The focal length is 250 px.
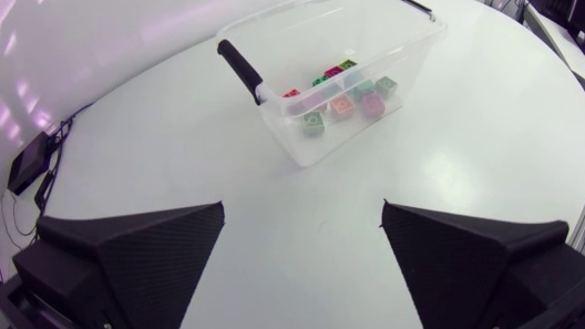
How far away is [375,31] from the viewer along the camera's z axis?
0.397 metres

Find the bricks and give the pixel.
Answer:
[345, 100]

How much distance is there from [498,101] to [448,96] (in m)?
0.138

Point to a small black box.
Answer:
(30,165)

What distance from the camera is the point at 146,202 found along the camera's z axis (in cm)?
38.5

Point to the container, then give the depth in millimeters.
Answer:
[303,145], 318 millimeters

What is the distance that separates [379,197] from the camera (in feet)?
1.133

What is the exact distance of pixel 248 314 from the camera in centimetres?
29.1

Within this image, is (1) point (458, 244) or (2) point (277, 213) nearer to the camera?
(1) point (458, 244)

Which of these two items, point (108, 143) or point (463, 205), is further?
point (108, 143)

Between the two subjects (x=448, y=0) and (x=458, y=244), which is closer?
(x=458, y=244)

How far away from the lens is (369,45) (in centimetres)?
43.9

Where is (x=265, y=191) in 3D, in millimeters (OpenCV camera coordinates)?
(-41, 40, 373)

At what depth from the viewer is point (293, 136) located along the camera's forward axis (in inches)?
11.17

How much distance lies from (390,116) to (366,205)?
169 millimetres

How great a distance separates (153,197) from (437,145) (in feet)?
1.613

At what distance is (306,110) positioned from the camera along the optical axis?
8.76 inches

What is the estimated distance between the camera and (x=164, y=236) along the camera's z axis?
6.5cm

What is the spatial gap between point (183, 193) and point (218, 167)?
7.4cm

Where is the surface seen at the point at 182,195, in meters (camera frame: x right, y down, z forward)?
(-0.181, 0.053, 0.384)
